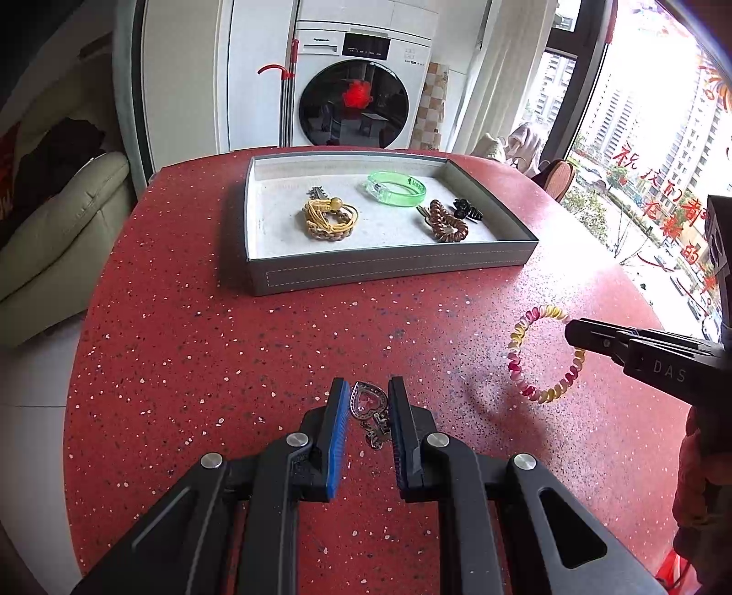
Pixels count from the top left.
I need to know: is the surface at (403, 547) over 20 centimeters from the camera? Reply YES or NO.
NO
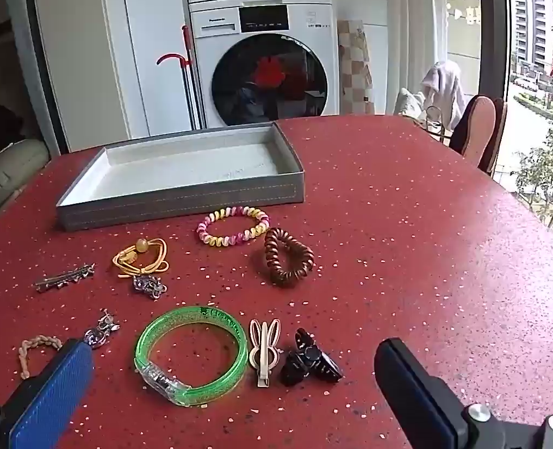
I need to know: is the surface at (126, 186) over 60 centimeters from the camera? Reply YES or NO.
NO
